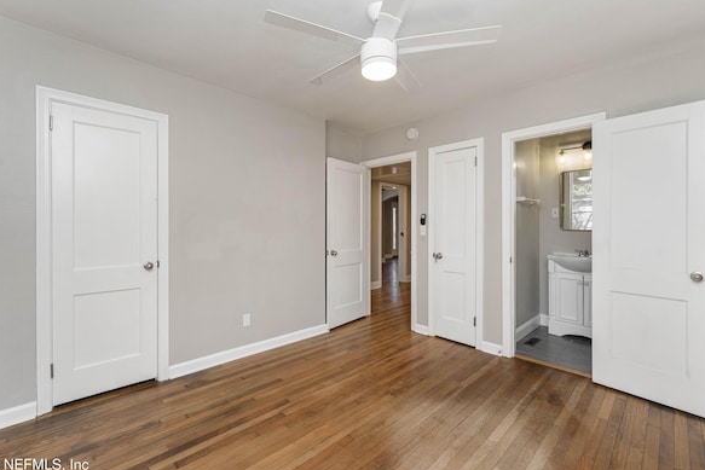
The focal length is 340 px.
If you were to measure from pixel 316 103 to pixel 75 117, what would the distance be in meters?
2.05

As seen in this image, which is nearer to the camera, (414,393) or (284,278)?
(414,393)

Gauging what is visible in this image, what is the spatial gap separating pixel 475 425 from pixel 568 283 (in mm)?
2554

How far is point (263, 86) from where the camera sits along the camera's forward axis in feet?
10.1

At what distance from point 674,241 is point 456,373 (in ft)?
6.18

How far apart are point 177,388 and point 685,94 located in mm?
4415

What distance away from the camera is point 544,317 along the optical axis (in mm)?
4378

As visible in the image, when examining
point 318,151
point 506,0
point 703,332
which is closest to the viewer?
point 506,0

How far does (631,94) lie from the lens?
106 inches

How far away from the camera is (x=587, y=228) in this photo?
4108 millimetres

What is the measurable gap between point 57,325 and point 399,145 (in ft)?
12.3

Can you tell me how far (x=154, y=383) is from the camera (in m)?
2.76

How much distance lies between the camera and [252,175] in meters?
3.38

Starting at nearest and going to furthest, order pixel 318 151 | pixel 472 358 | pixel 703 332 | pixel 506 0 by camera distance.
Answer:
pixel 506 0, pixel 703 332, pixel 472 358, pixel 318 151

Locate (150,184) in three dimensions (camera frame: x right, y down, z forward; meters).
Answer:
(-1.67, -0.42, 2.71)

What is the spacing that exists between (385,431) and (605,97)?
3.07 metres

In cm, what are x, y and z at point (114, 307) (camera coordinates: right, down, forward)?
(-187, 57, 258)

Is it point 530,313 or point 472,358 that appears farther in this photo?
point 530,313

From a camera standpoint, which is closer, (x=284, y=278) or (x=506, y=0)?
(x=506, y=0)

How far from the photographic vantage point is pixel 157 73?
2.73 m

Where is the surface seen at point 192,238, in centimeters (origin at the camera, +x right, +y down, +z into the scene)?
(-143, 3, 297)

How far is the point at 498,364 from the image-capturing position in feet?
10.6

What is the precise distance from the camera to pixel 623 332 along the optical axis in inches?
106
